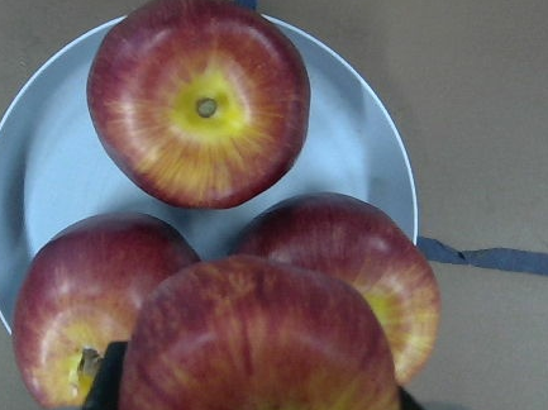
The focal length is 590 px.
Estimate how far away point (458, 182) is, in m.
0.26
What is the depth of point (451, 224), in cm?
26.3
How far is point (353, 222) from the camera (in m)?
0.20
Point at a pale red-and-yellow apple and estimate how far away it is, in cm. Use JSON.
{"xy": [257, 361], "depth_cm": 11.4}
